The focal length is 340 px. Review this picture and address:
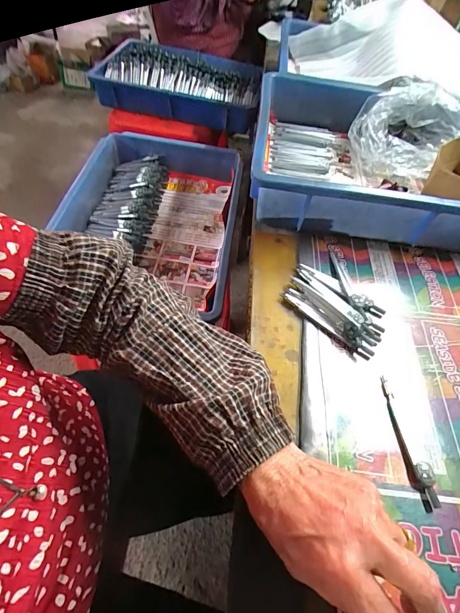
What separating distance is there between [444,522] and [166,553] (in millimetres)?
703

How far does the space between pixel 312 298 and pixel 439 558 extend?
0.241 meters

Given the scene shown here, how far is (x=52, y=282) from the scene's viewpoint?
10.29 inches

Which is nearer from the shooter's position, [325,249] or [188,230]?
[325,249]

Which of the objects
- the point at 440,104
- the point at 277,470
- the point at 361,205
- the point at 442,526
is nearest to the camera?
the point at 277,470

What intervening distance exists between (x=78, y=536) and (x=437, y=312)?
43.0cm

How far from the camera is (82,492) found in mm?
323

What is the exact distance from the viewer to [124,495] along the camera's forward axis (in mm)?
473

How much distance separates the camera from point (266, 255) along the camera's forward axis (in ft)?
1.396

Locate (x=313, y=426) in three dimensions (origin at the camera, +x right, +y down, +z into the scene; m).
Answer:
(0.073, 0.105, 0.298)

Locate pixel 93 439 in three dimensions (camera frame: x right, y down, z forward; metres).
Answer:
(-0.155, 0.150, 0.386)

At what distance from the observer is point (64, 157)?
151.0 cm

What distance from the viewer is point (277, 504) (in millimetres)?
221

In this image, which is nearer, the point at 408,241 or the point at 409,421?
the point at 409,421

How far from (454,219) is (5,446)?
0.492m

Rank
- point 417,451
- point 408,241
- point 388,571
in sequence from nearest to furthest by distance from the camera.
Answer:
1. point 388,571
2. point 417,451
3. point 408,241

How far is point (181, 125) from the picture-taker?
89.9 cm

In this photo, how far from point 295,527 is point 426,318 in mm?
283

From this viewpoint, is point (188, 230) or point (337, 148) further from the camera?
point (188, 230)

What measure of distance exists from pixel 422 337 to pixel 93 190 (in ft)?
2.103

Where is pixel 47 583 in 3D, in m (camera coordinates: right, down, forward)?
(-0.143, 0.217, 0.267)

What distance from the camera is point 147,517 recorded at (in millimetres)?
470

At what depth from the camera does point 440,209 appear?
0.389 metres
